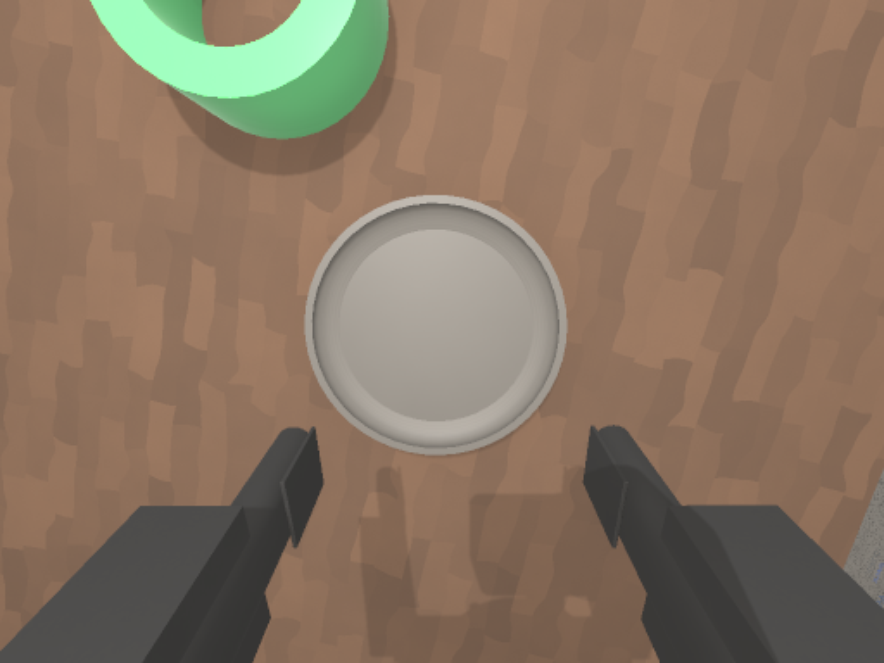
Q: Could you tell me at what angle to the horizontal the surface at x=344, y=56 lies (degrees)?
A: 90
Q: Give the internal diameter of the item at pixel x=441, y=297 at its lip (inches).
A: 5.1
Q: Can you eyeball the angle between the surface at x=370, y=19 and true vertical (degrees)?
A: 0
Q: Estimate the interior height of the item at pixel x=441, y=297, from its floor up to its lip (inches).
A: 0.4
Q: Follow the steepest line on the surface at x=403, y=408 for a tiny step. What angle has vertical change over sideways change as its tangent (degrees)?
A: 2
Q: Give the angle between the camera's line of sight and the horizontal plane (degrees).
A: 81
